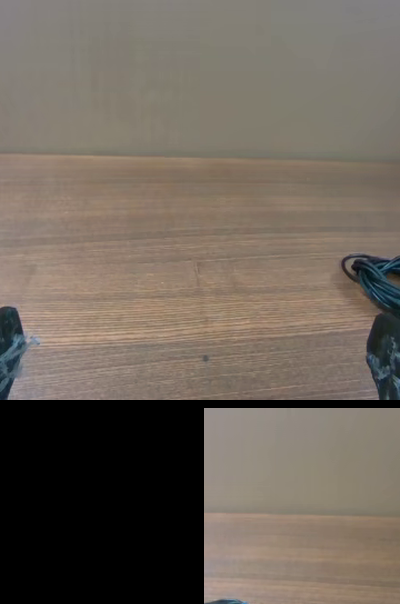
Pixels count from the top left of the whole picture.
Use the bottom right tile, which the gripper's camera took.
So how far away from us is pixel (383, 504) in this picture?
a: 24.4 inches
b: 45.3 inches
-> a: 24.4 inches
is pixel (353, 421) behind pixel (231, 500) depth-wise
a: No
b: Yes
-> a: No
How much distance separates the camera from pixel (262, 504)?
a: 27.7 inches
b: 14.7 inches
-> a: 27.7 inches
